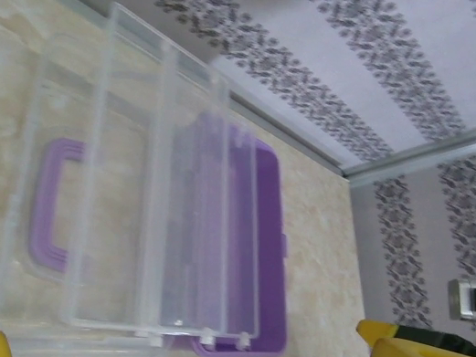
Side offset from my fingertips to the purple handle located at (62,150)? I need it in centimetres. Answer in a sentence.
Measured sideways from the fingers, the position of the purple handle located at (62,150) is 12cm left.
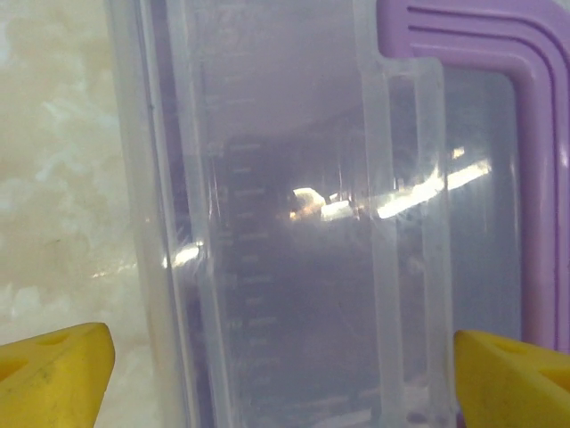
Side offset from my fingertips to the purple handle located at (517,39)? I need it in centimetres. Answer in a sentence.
Measured sideways from the fingers, the position of the purple handle located at (517,39) is 14cm right.
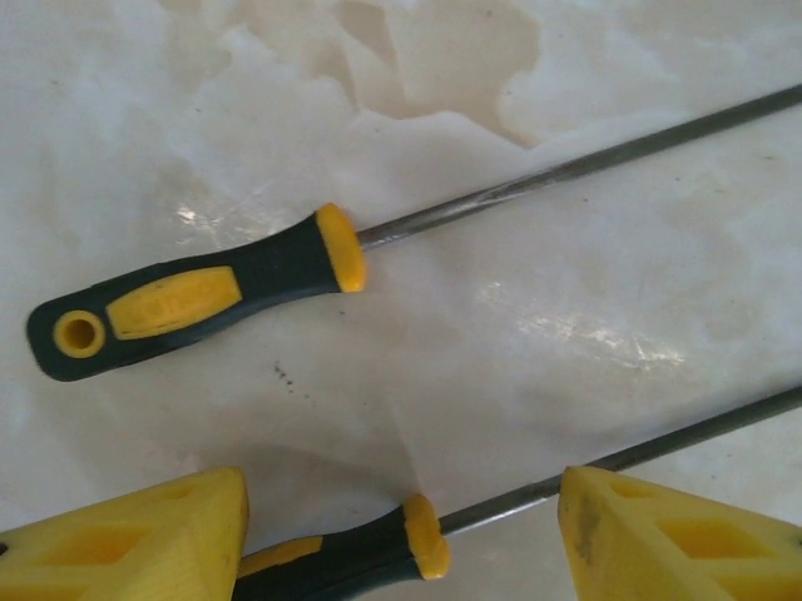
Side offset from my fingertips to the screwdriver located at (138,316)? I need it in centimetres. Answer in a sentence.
Measured sideways from the fingers, the position of the screwdriver located at (138,316) is 5cm left.
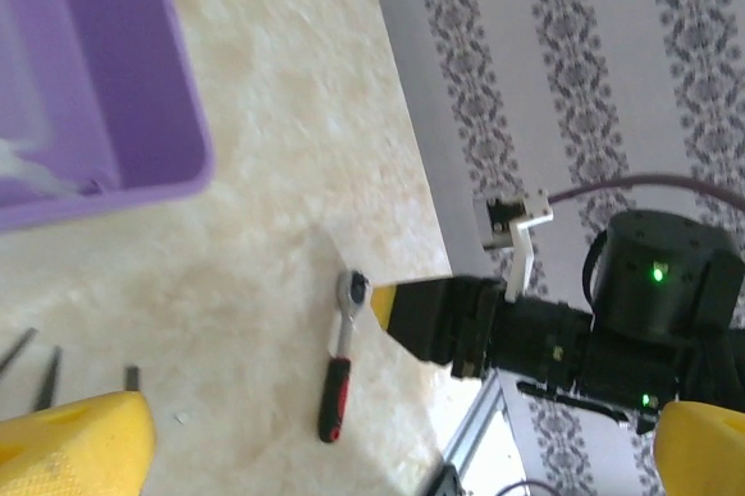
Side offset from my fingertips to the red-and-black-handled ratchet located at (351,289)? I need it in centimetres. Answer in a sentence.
Measured sideways from the fingers, the position of the red-and-black-handled ratchet located at (351,289) is 5cm left.
